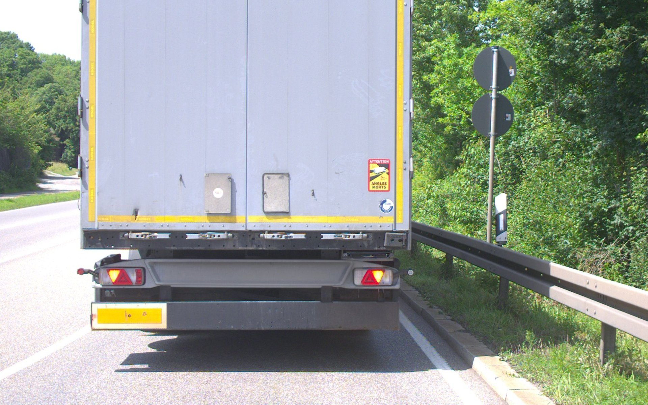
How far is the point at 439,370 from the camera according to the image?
9.18 m

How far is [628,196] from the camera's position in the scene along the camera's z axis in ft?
56.1

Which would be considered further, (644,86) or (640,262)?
(644,86)

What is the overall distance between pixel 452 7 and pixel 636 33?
1590 centimetres

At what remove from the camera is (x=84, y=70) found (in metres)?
8.73

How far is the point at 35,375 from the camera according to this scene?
8866 mm

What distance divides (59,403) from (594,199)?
35.3 ft

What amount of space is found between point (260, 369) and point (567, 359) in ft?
8.04

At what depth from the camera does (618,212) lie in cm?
1657

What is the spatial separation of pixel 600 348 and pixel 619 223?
6.72 metres

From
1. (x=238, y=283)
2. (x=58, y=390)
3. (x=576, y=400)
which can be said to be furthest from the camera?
(x=238, y=283)

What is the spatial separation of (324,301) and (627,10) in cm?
793

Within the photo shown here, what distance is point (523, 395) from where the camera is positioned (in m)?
7.83

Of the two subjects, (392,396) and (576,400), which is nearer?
(576,400)

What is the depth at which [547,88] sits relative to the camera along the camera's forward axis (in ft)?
74.9

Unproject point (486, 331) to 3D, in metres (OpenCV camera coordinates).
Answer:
(1.53, 1.23, 10.75)

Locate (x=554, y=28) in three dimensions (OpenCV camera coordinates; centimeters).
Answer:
(360, -262, 1793)

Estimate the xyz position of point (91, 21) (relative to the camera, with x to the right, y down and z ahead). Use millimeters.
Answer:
(-1713, -1304, 8595)

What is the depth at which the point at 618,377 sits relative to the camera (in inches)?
322

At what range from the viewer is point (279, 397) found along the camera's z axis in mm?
8312

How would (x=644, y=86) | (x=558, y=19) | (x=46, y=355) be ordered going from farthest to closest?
(x=558, y=19)
(x=644, y=86)
(x=46, y=355)

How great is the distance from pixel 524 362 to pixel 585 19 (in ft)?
32.4

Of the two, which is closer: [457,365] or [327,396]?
[327,396]
